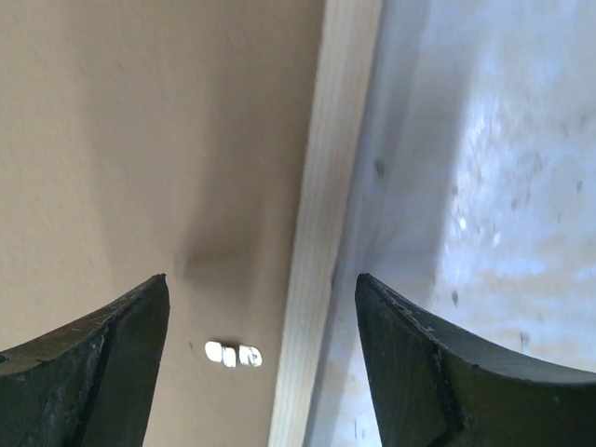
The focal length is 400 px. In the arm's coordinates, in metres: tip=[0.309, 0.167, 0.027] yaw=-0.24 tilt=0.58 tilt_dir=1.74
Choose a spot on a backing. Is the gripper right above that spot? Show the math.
Backing: pixel (65, 140)
Spot straight below the gripper: (270, 268)
Offset right in the image ≈ -0.084 m
Offset up in the image ≈ 0.046 m
Image right, in the arm's axes = (cos(yaw), sin(yaw)) = (cos(-0.24), sin(-0.24)) = (0.971, -0.238)
Image up, in the arm's axes = (-sin(yaw), cos(yaw)) = (0.238, 0.971)
Move = offset right × image right + offset up × image up = -0.084 × (0.971, -0.238) + 0.046 × (0.238, 0.971) = (-0.071, 0.065) m
Target = tip + move = (0.309, 0.167) + (-0.071, 0.065) = (0.238, 0.232) m
Length of the move = √((-0.071)² + 0.065²) = 0.096 m
Lined up (within 0.02 m)? 0.096 ≥ 0.02, so no
